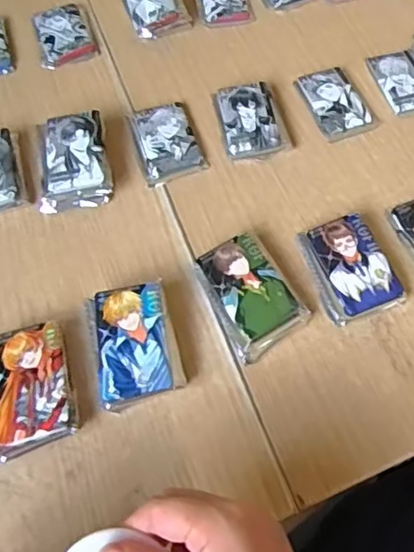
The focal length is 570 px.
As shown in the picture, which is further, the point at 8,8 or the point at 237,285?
the point at 8,8

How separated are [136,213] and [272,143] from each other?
5.95 inches

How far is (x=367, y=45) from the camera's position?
0.62 m

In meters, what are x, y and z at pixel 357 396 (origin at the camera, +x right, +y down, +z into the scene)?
(0.119, 0.093, 0.458)

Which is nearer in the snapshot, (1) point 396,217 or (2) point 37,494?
(2) point 37,494

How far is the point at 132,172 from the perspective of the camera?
55.1cm

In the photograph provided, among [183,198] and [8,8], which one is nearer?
[183,198]

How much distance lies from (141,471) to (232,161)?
0.29m

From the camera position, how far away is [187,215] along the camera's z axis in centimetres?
53.5

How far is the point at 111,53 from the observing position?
0.63 meters

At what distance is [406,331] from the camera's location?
1.573 feet

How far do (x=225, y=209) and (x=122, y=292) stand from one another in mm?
131

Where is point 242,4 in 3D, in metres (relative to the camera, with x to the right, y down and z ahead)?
(0.043, -0.331, 0.654)

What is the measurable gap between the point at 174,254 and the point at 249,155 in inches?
5.08

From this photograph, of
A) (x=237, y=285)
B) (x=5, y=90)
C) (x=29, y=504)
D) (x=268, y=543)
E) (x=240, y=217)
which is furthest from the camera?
(x=5, y=90)

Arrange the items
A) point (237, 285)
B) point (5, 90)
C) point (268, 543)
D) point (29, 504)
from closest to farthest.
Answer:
point (268, 543), point (29, 504), point (237, 285), point (5, 90)

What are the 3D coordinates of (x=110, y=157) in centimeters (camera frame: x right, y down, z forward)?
(-9.4, -11.7, 55.2)

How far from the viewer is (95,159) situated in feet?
1.73

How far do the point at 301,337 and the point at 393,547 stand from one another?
26.8 cm

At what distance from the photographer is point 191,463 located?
1.451 ft

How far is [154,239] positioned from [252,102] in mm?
179

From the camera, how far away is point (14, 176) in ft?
1.77

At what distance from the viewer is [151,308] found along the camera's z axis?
0.47 m
